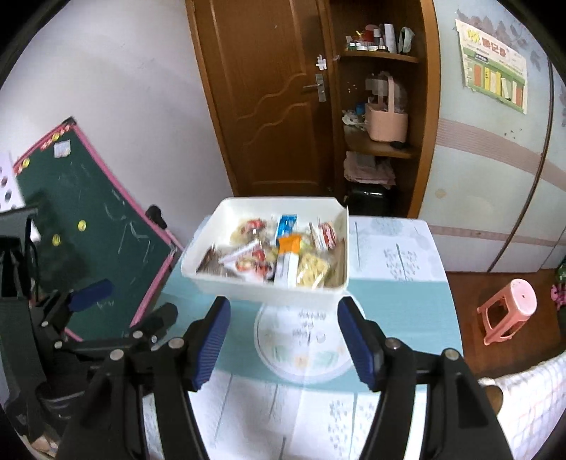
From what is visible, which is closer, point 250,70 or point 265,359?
point 265,359

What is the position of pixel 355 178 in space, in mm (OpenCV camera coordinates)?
(386, -345, 1068)

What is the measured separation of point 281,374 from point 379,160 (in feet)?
4.12

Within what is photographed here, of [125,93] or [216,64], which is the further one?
[216,64]

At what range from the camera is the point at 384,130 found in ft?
2.55

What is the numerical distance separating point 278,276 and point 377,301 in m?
0.20

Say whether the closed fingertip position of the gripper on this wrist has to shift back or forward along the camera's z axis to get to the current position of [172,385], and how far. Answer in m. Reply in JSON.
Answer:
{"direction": "back", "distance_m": 0.074}

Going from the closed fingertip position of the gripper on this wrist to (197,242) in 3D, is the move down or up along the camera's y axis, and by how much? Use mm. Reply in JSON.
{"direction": "up", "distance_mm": 38}

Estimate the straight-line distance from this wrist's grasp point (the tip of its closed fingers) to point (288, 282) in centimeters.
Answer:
24.8

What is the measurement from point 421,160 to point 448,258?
0.69m

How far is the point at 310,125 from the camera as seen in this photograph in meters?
1.28

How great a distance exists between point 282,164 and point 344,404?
154.5 centimetres

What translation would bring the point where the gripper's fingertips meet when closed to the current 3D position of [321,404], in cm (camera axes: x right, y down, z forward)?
(5.9, 21.2, 13.3)

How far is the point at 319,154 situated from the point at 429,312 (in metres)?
1.33

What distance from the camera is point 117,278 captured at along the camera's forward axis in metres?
0.54

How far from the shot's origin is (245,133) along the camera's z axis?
4.651 ft

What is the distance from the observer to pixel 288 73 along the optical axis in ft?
3.41

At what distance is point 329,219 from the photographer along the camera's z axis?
1.690 ft

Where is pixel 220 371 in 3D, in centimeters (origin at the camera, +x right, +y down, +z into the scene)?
(-11.0, 22.3, 32.1)

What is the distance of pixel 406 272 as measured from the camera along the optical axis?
0.41 meters

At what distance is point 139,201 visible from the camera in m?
0.88

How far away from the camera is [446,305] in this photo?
333 mm

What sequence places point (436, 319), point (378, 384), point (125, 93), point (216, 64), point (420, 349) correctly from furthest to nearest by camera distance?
point (216, 64) > point (125, 93) > point (436, 319) > point (420, 349) > point (378, 384)

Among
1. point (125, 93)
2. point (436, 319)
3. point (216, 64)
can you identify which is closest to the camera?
point (436, 319)

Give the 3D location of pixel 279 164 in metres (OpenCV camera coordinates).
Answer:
(-0.028, -0.595, 1.556)

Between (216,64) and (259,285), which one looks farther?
(216,64)

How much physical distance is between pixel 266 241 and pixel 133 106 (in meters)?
0.96
